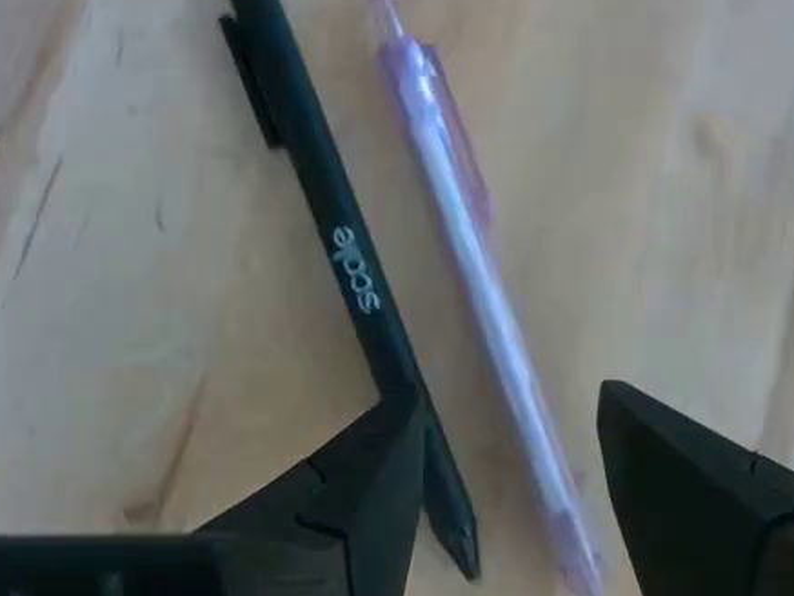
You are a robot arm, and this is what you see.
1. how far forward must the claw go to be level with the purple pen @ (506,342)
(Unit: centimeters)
1.8 cm ahead.
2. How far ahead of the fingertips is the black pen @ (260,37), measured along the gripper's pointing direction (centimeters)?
4.0 cm.
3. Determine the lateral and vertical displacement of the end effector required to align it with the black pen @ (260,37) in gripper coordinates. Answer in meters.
You'd move 0.054 m to the left and 0.066 m up.
